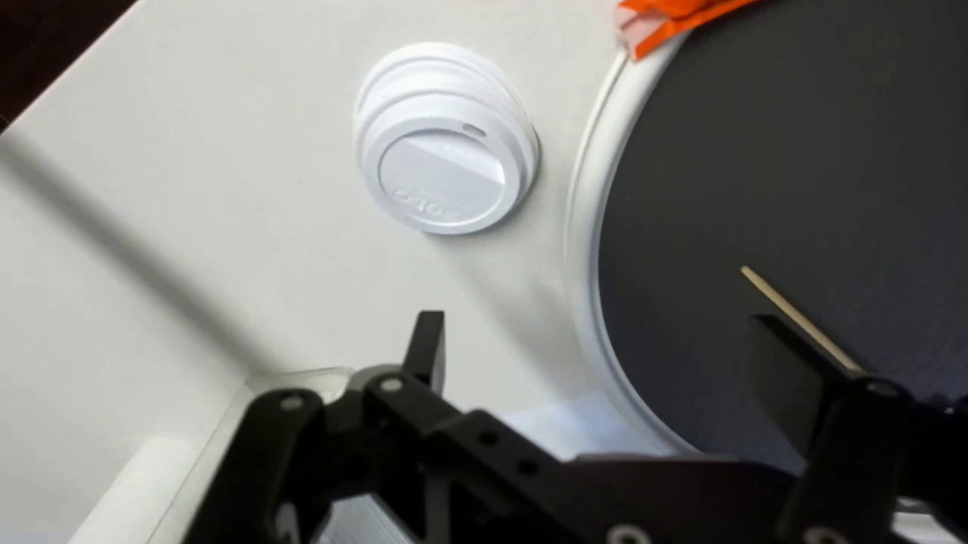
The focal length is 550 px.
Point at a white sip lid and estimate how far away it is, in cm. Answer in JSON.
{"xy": [445, 138], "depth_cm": 25.1}
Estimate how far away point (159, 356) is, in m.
0.44
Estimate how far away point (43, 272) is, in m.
0.39
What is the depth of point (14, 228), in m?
0.37
